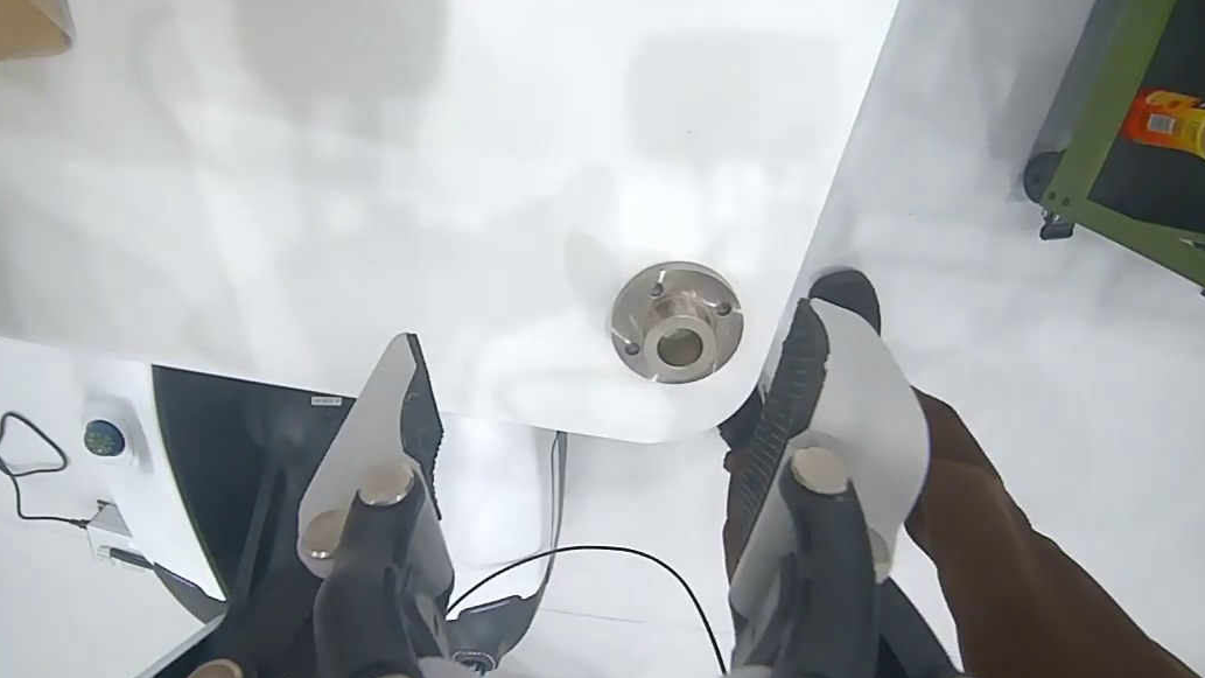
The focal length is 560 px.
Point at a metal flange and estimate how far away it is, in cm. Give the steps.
Location: (678, 323)
Endpoints: (609, 323), (743, 323)
Apparent size = 743 - 609 = 134 px
Actual size: about 5.7 cm
Distance = focal length * actual size / apparent size = 560 * 5.7 / 134 = 23.8 cm
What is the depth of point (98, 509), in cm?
115.5
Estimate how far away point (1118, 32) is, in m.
0.623
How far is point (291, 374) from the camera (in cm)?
26.7
